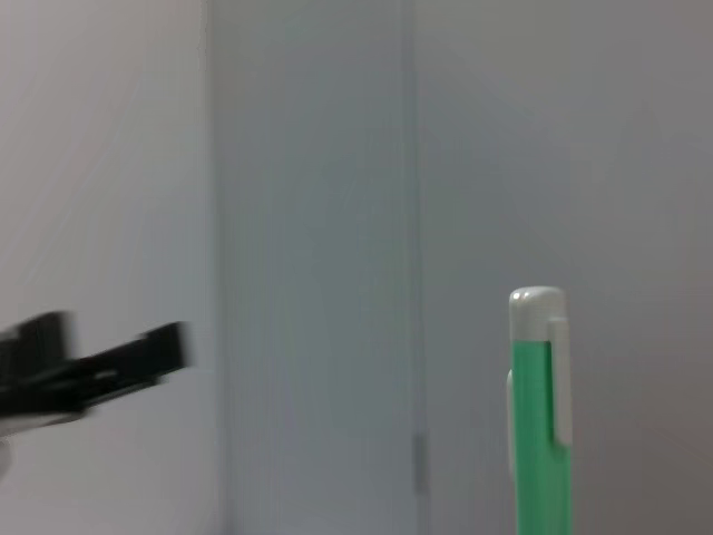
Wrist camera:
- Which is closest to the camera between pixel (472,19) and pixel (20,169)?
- pixel (472,19)
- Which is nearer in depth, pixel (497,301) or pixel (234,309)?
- pixel (497,301)
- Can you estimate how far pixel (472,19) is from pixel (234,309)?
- 0.457 metres
